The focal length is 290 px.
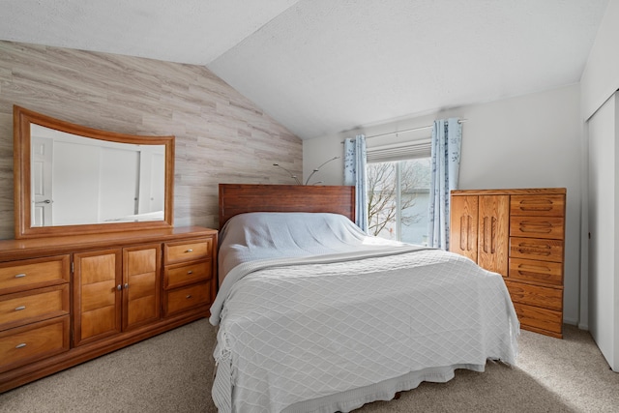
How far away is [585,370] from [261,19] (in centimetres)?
345

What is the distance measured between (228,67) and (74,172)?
1.88m

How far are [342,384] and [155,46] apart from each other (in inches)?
121

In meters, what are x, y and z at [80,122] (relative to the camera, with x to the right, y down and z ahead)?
(-1.96, -0.72, 2.51)

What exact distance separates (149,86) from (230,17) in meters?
1.22

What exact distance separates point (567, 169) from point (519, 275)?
3.34 ft

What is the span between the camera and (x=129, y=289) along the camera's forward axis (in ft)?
7.41

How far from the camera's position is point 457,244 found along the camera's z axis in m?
2.85

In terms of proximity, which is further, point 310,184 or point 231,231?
point 310,184

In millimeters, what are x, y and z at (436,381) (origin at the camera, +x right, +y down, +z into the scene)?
(758, 1043, 1741)

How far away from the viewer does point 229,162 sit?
12.1ft

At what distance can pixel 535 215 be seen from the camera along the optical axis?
2412mm

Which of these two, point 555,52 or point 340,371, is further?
point 555,52

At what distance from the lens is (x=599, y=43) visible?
2.01 metres

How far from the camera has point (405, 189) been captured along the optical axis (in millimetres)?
3773

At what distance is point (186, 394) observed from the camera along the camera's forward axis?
1.69 m

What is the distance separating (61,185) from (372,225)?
3.45 metres

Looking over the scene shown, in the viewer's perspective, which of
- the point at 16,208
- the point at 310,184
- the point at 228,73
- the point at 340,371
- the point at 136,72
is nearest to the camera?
the point at 340,371

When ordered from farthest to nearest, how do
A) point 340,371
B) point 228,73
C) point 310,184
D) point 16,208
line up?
point 310,184
point 228,73
point 16,208
point 340,371

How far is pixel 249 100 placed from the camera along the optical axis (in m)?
3.87

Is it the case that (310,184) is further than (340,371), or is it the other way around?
(310,184)

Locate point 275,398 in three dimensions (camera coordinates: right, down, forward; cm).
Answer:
(-16, 87, 132)

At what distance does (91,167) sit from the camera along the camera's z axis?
2.46 meters
